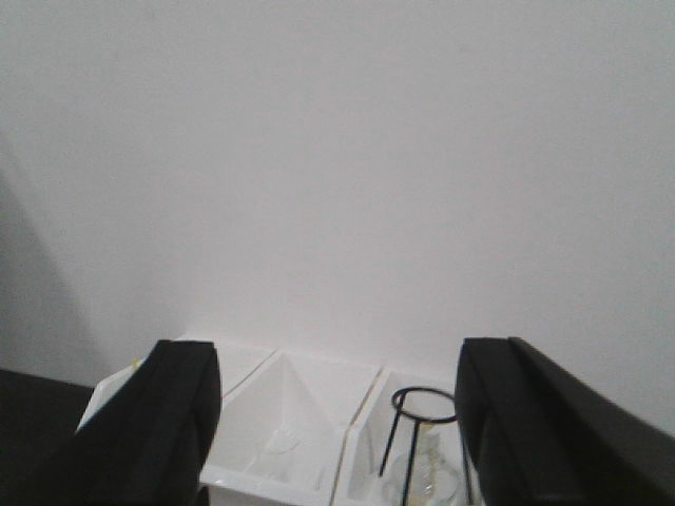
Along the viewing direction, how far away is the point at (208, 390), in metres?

Approx. 0.104 metres

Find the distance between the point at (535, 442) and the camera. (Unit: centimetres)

Approx. 8.2 centimetres

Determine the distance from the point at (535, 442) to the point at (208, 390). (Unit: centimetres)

Approx. 6.0 centimetres

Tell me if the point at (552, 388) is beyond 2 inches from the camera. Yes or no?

Yes

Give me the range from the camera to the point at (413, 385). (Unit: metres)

Approx. 0.694 metres

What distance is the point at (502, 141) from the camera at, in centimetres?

Approx. 64.0 centimetres

